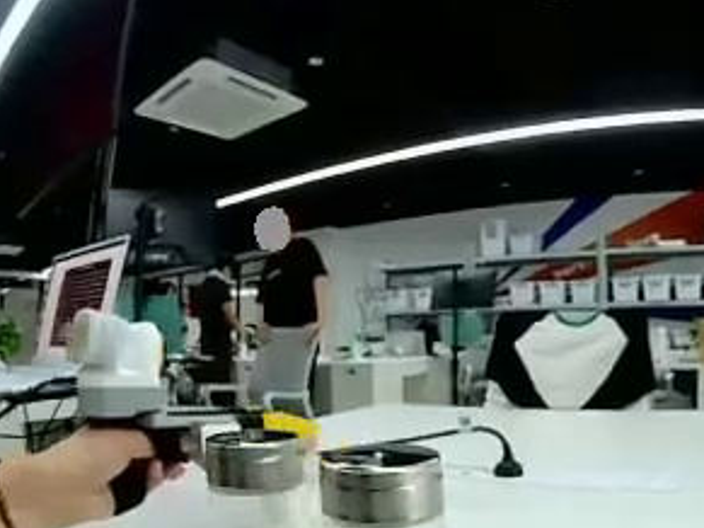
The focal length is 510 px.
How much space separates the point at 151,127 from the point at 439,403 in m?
3.34

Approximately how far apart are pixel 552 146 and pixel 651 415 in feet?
13.78

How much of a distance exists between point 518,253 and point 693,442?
15.473 feet

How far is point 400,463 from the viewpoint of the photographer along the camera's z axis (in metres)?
0.20

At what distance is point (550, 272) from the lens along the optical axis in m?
5.01

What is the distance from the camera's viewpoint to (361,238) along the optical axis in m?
5.96

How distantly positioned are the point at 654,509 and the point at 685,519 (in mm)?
42

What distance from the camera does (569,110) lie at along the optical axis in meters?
3.70

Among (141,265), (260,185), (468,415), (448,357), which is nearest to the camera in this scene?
(468,415)

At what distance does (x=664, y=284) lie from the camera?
4.31 metres

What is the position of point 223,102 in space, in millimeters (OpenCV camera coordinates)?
(-914, -1096, 3313)

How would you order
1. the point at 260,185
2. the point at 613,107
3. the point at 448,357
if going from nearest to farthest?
the point at 613,107, the point at 448,357, the point at 260,185

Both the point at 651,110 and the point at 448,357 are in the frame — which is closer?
the point at 651,110

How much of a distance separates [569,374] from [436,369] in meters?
3.11

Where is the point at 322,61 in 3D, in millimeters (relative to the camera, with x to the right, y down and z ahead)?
(-246, -1304, 3148)

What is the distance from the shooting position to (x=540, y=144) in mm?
4624

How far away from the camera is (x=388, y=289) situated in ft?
18.29

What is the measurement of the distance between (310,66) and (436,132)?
1.49 meters

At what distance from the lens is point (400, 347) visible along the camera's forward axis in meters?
5.35

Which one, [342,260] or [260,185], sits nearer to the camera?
[260,185]

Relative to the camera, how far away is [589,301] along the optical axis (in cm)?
474.5

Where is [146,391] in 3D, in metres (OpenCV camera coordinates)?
(-0.150, 0.082, 0.336)

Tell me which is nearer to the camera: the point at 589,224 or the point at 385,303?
the point at 589,224
